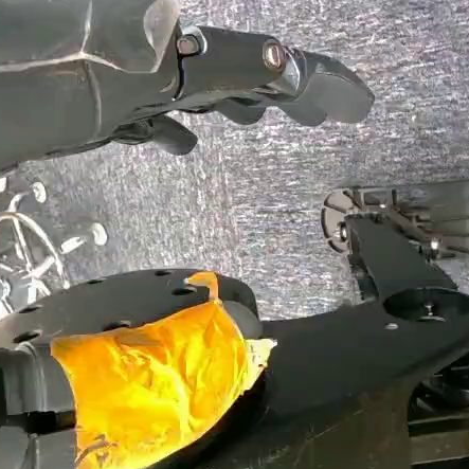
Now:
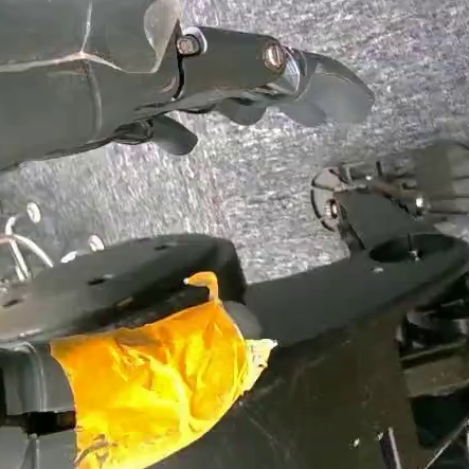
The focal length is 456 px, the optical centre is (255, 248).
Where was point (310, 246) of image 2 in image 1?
[314, 263]
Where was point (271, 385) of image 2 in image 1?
[277, 455]
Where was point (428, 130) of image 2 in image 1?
[447, 165]
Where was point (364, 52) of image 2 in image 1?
[393, 78]
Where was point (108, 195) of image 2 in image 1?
[117, 185]
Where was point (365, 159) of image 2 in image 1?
[381, 185]
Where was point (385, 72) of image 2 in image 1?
[412, 101]
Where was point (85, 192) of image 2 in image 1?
[93, 179]
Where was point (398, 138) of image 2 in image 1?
[417, 168]
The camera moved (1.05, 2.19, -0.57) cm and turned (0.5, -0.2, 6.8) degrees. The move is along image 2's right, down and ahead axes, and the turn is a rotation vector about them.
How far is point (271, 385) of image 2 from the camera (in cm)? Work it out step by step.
Match in image 1: (277, 455)
Lens distortion: small
Corrected for the turn = (277, 455) rotated by (-0.5, 0.2, -6.8) degrees = (303, 456)
Shift in y = 456 − 385 = 71 px
Pixels from centre = 456 − 248 = 208 px
Depth = (focal length × move down − pixels from centre × move ahead) / shift = (456 × 2.19 − 208 × (-0.57)) / 71 = (998.64 − (-118.56)) / 71 = 1117.2 / 71 = 15.7 cm
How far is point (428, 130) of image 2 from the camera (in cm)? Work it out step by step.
Match in image 1: (447, 165)
Lens distortion: small
Corrected for the turn = (447, 165) rotated by (-0.5, 0.2, -6.8) degrees = (438, 147)
Shift in y = 147 − 130 = 17 px
Pixels from centre = 147 − 248 = -101 px
Depth = (focal length × move down − pixels from centre × move ahead) / shift = (456 × 2.19 − (-101) × (-0.57)) / 17 = (998.64 − 57.57) / 17 = 941.07 / 17 = 55.4 cm
